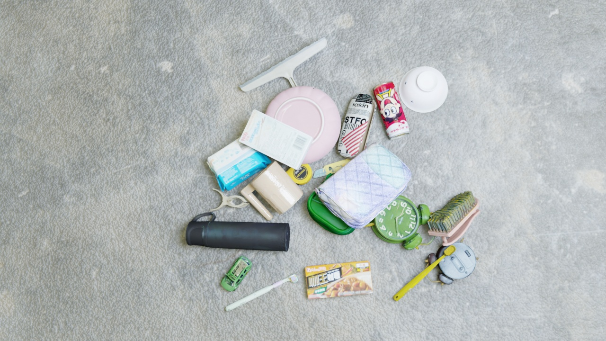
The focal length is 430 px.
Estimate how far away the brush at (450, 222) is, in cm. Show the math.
Edges: (429, 235), (478, 199)
True size parallel to the image plane ~ 13.7 cm
Apparent size = sqrt((478 - 429)**2 + (235 - 199)**2) = 61 px
Distance from the camera = focal length * true size / apparent size = 430 * 13.7 / 61 = 96.6 cm
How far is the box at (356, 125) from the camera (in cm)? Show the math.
Edges: (364, 93), (347, 157)
True size parallel to the image plane ~ 16.3 cm
Apparent size = sqrt((364 - 347)**2 + (157 - 93)**2) = 66 px
Distance from the camera = focal length * true size / apparent size = 430 * 16.3 / 66 = 106.2 cm
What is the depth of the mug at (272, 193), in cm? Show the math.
Edges: (254, 207), (289, 176)
True size parallel to the image plane ~ 11.2 cm
Apparent size = sqrt((289 - 254)**2 + (207 - 176)**2) = 47 px
Distance from the camera = focal length * true size / apparent size = 430 * 11.2 / 47 = 102.5 cm
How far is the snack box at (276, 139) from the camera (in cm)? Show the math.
Edges: (245, 126), (305, 155)
True size parallel to the image plane ~ 15.6 cm
Apparent size = sqrt((305 - 245)**2 + (155 - 126)**2) = 67 px
Distance from the camera = focal length * true size / apparent size = 430 * 15.6 / 67 = 100.1 cm
